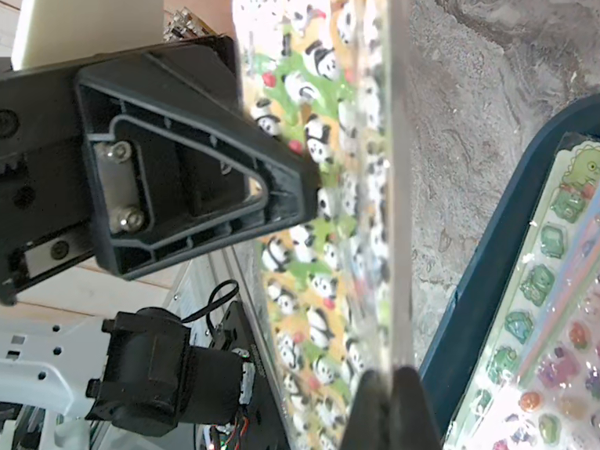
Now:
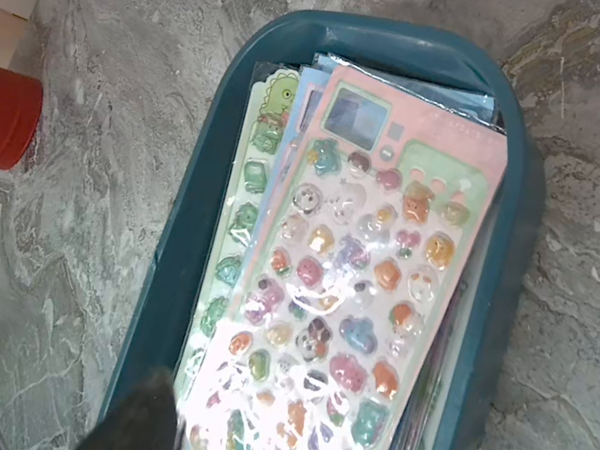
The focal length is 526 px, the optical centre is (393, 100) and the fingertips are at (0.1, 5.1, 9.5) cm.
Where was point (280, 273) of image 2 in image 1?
[578, 347]
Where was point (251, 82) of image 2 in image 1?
[556, 149]
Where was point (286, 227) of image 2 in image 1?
[588, 303]
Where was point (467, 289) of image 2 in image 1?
out of view
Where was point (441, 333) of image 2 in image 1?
out of view
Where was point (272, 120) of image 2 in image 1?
[575, 189]
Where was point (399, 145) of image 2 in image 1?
out of view
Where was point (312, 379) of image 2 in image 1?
out of view
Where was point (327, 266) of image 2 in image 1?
out of view
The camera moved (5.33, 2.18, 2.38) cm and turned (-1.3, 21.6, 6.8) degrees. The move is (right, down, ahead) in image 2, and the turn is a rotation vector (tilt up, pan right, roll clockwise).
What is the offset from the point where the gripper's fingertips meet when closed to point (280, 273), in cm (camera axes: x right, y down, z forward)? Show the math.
Match in image 1: (578, 347)
Lens distortion: small
With the camera's turn undone = (578, 347) rotated by (1.3, -21.6, -6.8) degrees = (397, 307)
Disparity in x = 397 − 280 = 117 px
Pixels from centre = 397 − 393 = 4 px
Depth = (focal length × move right − pixels from centre × move ahead) / disparity = (526 × 5.33 − 4 × 2.38) / 117 = (2803.58 − 9.52) / 117 = 2794.06 / 117 = 23.9 cm
Right of the camera ≈ -5.1 cm
Down from the camera ≈ 7.3 cm
From the fingertips = (right, down, depth) − fingertips = (-5.1, 7.3, 23.9) − (0.1, 5.1, 9.5) = (-5.2, 2.2, 14.4) cm
If I closed now, would that point be between the fingertips? no
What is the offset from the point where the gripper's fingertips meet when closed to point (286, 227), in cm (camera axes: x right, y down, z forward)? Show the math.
Match in image 1: (588, 303)
Lens distortion: small
With the camera's turn undone = (588, 303) rotated by (1.3, -21.6, -6.8) degrees = (401, 265)
Disparity in x = 401 − 286 = 115 px
Pixels from centre = 401 − 393 = 8 px
Depth = (focal length × move right − pixels from centre × move ahead) / disparity = (526 × 5.33 − 8 × 2.38) / 115 = (2803.58 − 19.04) / 115 = 2784.54 / 115 = 24.2 cm
Right of the camera ≈ -4.9 cm
Down from the camera ≈ 5.4 cm
From the fingertips = (right, down, depth) − fingertips = (-4.9, 5.4, 24.2) − (0.1, 5.1, 9.5) = (-5.0, 0.3, 14.7) cm
If I closed now, would that point be between the fingertips? no
